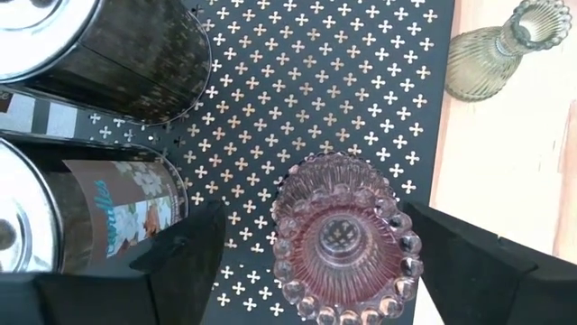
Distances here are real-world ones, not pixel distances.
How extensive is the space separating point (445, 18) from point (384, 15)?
0.111 feet

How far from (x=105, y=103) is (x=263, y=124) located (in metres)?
0.079

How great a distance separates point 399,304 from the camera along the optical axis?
7.6 centimetres

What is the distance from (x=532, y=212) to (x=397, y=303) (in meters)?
0.294

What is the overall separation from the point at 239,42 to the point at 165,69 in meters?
0.056

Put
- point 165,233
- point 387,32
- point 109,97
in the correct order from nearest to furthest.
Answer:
1. point 165,233
2. point 109,97
3. point 387,32

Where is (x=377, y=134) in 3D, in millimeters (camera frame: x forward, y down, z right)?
(165, -18, 49)

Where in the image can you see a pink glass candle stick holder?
[347, 239]

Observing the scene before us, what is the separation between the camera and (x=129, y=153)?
0.467 feet

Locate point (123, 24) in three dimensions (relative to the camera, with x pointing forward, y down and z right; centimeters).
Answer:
(9.9, -4.8, -5.7)

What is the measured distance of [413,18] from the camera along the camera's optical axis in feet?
0.537

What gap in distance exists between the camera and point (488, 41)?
24.3 centimetres

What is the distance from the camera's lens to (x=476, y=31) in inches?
10.54

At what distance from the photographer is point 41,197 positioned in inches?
3.37

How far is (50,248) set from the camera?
0.085 m

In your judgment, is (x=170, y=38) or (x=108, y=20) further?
(x=170, y=38)

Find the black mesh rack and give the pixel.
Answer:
(361, 81)

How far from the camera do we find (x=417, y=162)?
0.162m

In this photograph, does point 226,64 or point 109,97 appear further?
point 226,64
